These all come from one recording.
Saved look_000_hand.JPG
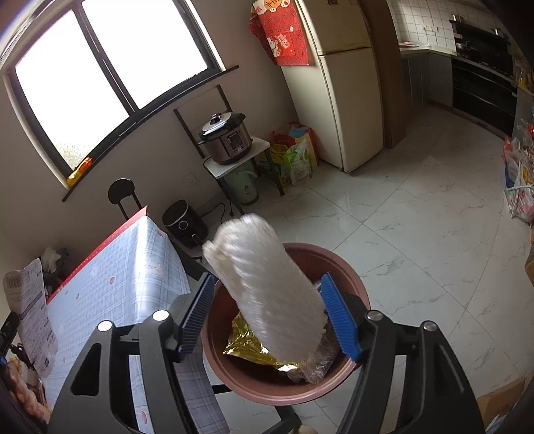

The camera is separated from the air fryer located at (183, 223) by 1.32 m.
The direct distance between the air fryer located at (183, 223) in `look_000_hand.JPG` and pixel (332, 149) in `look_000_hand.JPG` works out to 1.15 m.
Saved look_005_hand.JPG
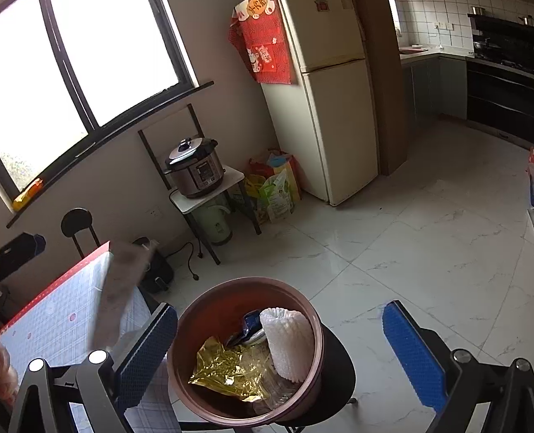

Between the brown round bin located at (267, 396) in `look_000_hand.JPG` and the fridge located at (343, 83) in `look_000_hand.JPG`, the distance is 1.33 m.
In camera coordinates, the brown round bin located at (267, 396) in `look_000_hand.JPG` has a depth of 0.20 m.
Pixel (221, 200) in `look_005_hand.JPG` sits 1.58 m from the camera.
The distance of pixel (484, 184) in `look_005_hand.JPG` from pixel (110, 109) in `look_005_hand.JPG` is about 2.54 m.
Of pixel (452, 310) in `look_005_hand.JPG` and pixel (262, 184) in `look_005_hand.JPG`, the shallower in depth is pixel (452, 310) in `look_005_hand.JPG`.
